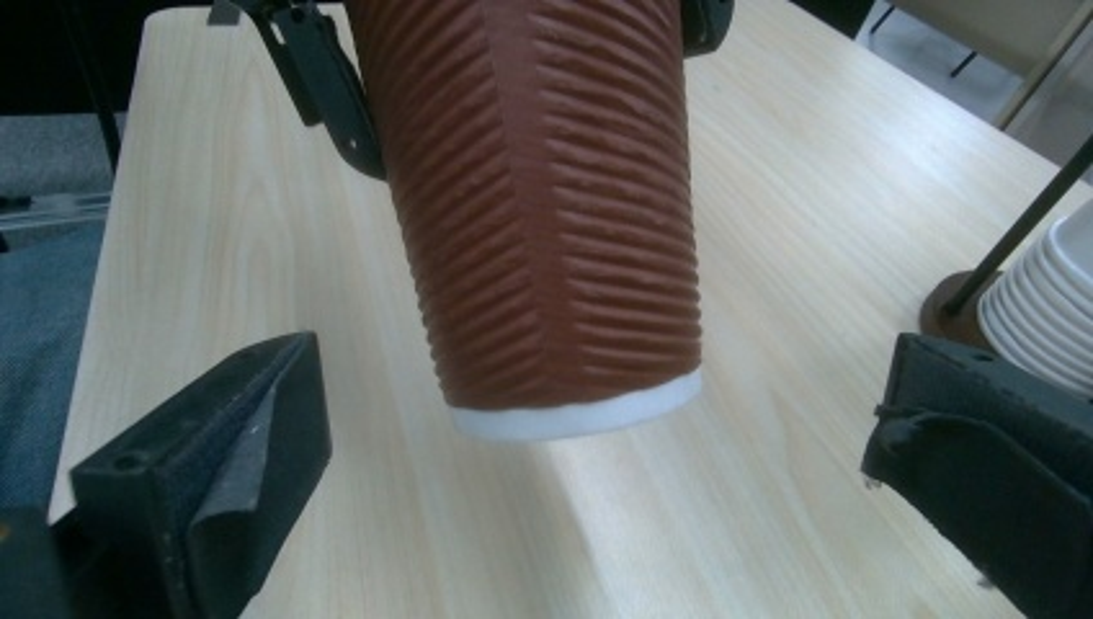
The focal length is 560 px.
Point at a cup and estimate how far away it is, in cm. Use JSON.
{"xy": [555, 220], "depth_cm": 9.9}
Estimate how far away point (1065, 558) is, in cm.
6.3
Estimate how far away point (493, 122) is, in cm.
9.7
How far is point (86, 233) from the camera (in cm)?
30.5
